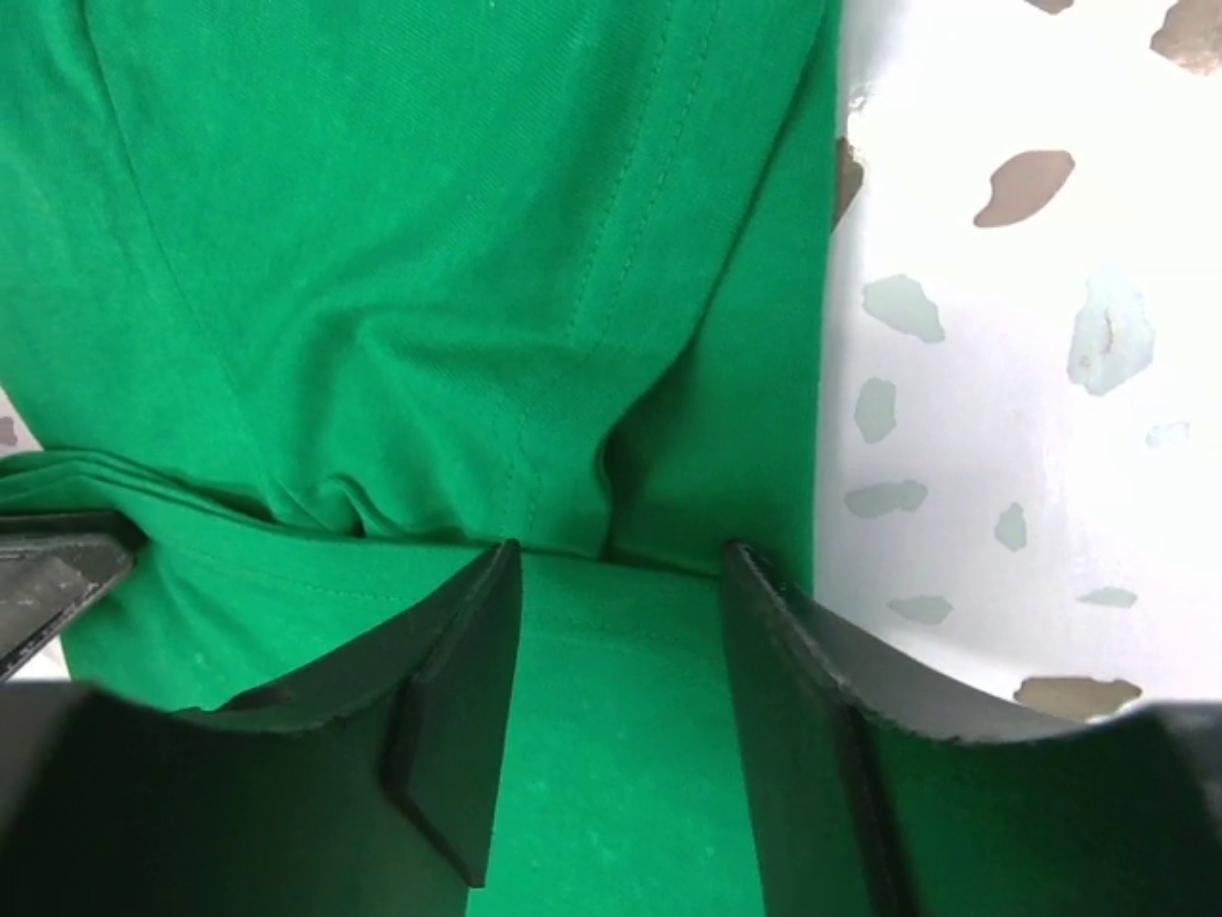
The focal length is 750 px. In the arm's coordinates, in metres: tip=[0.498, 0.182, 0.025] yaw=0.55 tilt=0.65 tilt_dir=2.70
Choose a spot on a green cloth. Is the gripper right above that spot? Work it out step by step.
Green cloth: pixel (384, 287)
Where the gripper would land: (633, 546)
Error right in the picture ≈ -0.050 m
Error up in the picture ≈ 0.051 m
Picture right, in the arm's axes = (cos(yaw), sin(yaw)) = (cos(0.55), sin(0.55)) = (0.853, 0.523)
Picture up, in the arm's axes = (-sin(yaw), cos(yaw)) = (-0.523, 0.853)
Move = error right × picture right + error up × picture up = -0.050 × (0.853, 0.523) + 0.051 × (-0.523, 0.853) = (-0.069, 0.017) m
Target = tip + move = (0.498, 0.182) + (-0.069, 0.017) = (0.429, 0.199) m
Length of the move = √((-0.069)² + 0.017²) = 0.071 m
Lined up (within 0.02 m)? 0.071 ≥ 0.02, so no
